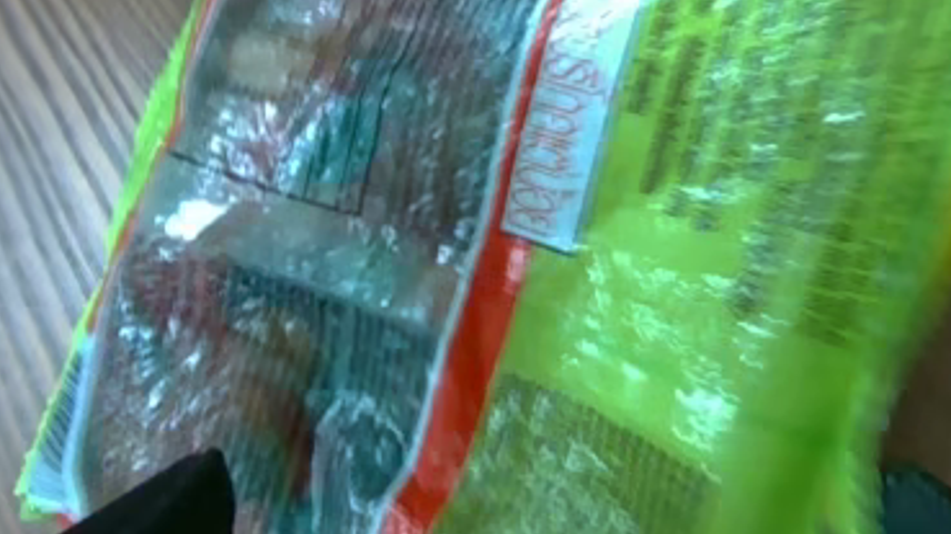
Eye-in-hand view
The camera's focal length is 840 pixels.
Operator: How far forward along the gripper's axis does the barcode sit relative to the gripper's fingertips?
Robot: 49 millimeters.
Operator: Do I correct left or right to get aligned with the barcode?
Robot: Left.
